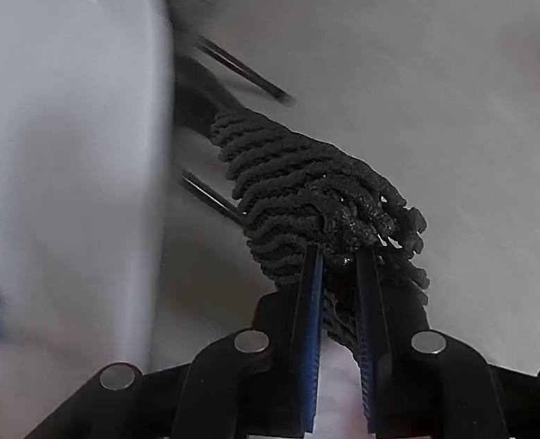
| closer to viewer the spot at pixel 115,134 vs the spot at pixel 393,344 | The spot at pixel 393,344 |
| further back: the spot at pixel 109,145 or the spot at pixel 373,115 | The spot at pixel 373,115 |
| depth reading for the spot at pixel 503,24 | 98 cm |
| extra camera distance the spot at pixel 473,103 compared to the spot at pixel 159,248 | 68 cm |
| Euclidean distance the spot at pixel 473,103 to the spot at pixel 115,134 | 92 cm |
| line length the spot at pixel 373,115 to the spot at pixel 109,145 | 87 cm |
